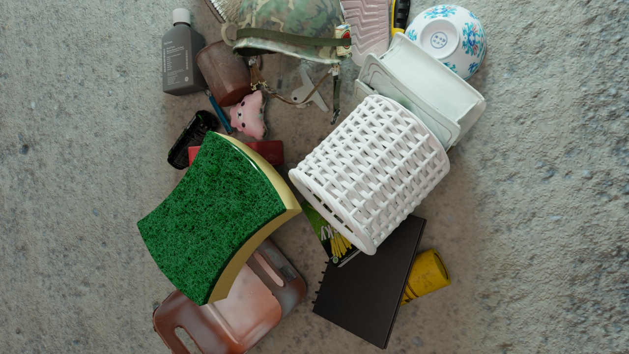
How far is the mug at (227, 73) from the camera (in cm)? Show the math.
Endpoints: (211, 43), (240, 102)
Real size ~ 13.1 cm
Apparent size = sqrt((240 - 211)**2 + (102 - 43)**2) = 66 px
Focal length ~ 450 px
Depth = focal length * real size / apparent size = 450 * 13.1 / 66 = 89.3 cm
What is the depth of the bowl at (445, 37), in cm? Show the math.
Endpoints: (417, 15), (481, 63)
Real size ~ 13.5 cm
Apparent size = sqrt((481 - 417)**2 + (63 - 15)**2) = 80 px
Depth = focal length * real size / apparent size = 450 * 13.5 / 80 = 75.9 cm
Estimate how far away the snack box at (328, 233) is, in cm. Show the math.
Endpoints: (300, 204), (355, 255)
Real size ~ 14.2 cm
Apparent size = sqrt((355 - 300)**2 + (255 - 204)**2) = 75 px
Depth = focal length * real size / apparent size = 450 * 14.2 / 75 = 85.2 cm
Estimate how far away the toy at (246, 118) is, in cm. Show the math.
Endpoints: (258, 89), (258, 141)
Real size ~ 10.4 cm
Apparent size = 141 - 89 = 52 px
Depth = focal length * real size / apparent size = 450 * 10.4 / 52 = 90.0 cm
